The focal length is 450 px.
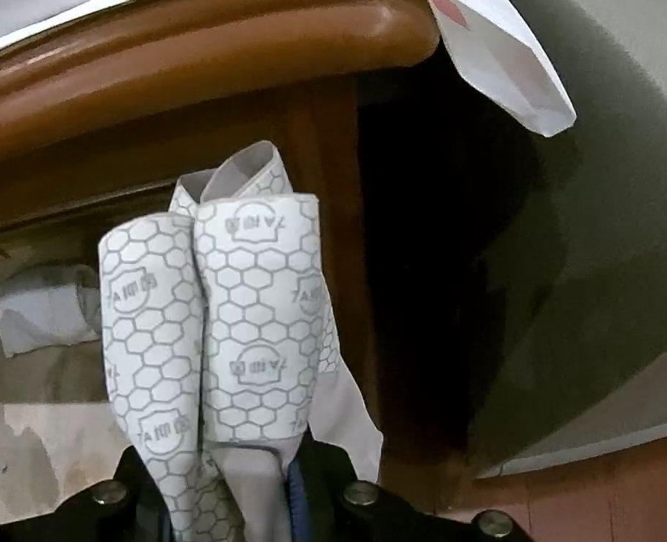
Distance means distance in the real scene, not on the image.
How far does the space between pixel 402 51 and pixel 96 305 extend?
0.831ft

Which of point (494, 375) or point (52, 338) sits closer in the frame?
point (52, 338)

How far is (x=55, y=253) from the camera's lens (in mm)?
322

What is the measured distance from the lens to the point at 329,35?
0.295 feet

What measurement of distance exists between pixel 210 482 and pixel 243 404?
0.066 ft

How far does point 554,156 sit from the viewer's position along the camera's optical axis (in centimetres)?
18.3

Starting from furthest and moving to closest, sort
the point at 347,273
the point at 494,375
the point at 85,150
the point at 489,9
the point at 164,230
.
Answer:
the point at 494,375
the point at 347,273
the point at 85,150
the point at 489,9
the point at 164,230

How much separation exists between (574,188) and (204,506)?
179 millimetres

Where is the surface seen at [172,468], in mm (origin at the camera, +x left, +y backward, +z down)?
(29, -75, 38)

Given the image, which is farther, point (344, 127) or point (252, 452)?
point (344, 127)

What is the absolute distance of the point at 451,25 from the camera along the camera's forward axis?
0.098 meters

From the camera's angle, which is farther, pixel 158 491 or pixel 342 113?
pixel 342 113

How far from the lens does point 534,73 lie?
0.109 meters

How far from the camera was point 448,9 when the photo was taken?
0.306 ft

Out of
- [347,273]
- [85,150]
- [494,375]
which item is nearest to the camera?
[85,150]

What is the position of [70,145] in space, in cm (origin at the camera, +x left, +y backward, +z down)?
(9.1, -13.4, -4.6)

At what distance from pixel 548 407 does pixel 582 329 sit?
59 millimetres

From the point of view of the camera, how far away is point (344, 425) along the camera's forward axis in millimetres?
110

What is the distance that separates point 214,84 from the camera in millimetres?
94

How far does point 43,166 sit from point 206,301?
11.2 cm

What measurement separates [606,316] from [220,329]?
5.98 inches

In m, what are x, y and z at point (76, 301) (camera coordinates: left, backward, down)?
(0.161, -0.248, 0.019)

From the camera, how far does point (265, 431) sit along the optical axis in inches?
3.36
